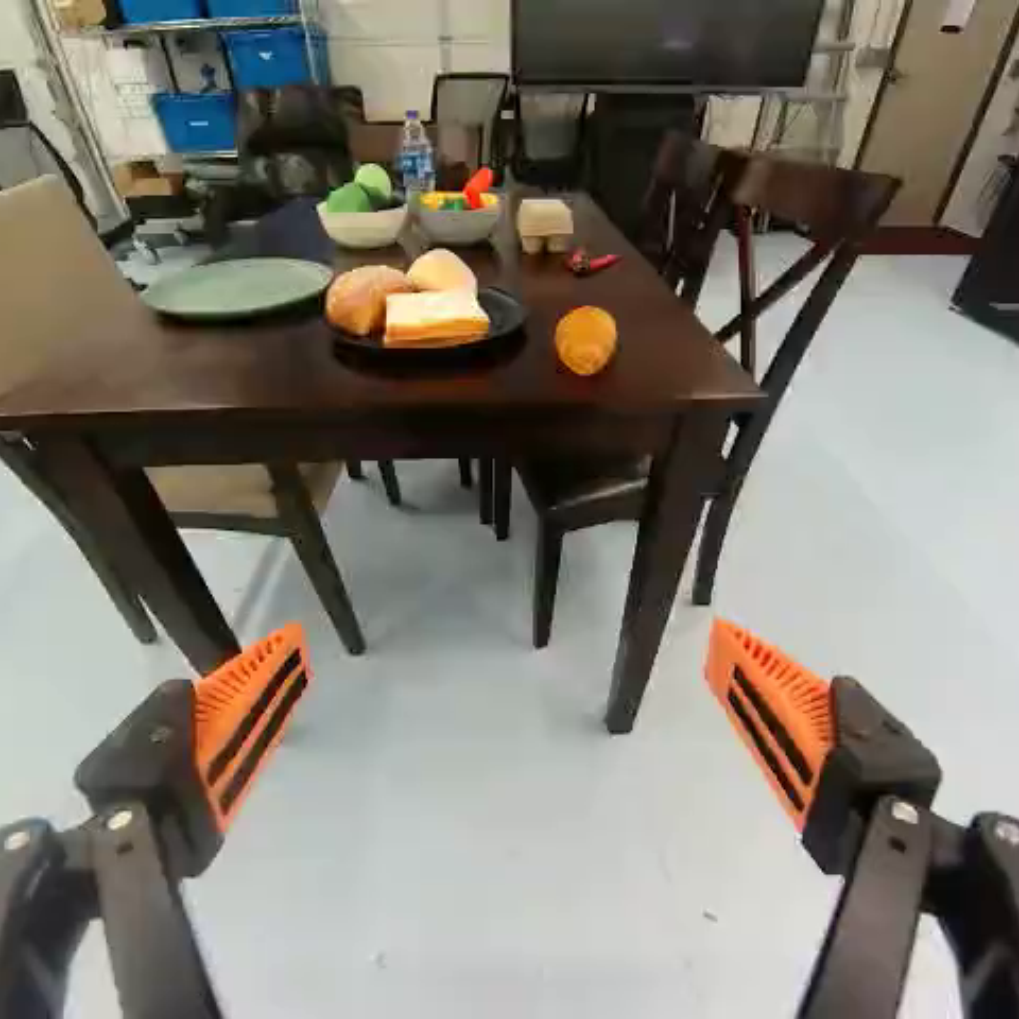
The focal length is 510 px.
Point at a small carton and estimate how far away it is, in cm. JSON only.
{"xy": [546, 223], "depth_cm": 89.8}
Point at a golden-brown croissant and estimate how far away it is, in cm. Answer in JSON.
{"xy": [589, 338], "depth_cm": 53.9}
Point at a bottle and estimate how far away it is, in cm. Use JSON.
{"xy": [417, 156], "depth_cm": 93.2}
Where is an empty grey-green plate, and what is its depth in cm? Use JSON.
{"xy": [238, 287], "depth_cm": 74.4}
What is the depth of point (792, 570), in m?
1.321
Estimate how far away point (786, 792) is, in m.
0.132
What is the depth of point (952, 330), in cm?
265.9
